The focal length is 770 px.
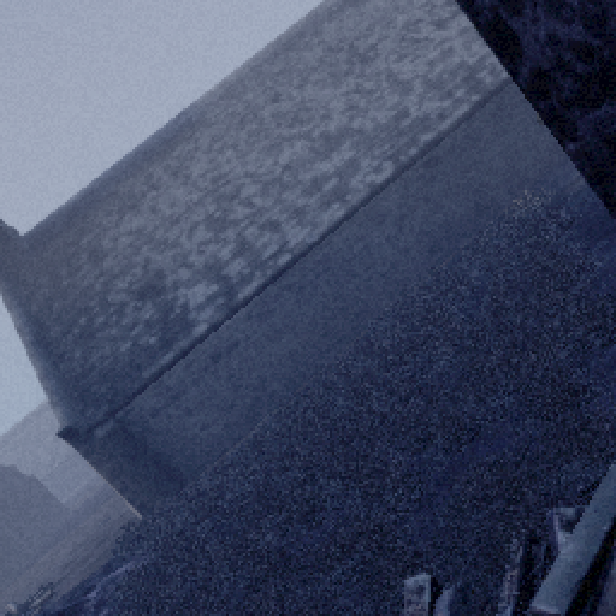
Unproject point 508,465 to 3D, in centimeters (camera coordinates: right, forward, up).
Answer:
(156, 569, -122)

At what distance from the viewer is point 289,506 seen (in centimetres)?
1010

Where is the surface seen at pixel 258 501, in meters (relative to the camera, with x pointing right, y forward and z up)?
(-0.63, 10.79, -2.73)

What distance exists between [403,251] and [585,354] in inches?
617

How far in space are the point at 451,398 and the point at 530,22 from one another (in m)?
6.93

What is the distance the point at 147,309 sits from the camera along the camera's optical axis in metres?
23.5

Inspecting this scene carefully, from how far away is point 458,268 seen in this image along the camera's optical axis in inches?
656

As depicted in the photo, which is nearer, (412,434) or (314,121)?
(412,434)

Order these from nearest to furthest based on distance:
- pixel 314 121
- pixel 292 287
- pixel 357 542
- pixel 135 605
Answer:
pixel 357 542 → pixel 135 605 → pixel 292 287 → pixel 314 121

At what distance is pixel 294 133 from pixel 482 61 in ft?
20.4

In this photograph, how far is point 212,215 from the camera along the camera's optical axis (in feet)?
81.0

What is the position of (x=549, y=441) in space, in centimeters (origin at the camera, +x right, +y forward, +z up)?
(184, 557, -102)

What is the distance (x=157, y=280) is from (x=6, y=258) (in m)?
6.22

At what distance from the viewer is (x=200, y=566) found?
10609mm

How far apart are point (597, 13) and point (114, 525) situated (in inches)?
1041

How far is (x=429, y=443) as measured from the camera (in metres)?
8.36

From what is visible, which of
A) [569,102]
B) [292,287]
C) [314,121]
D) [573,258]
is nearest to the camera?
[569,102]

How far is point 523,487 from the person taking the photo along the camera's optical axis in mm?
5263

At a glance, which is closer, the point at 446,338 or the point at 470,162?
the point at 446,338

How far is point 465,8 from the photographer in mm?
3261

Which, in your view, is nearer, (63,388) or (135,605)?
(135,605)

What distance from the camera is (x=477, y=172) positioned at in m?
22.7

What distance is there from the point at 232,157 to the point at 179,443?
9.44 meters
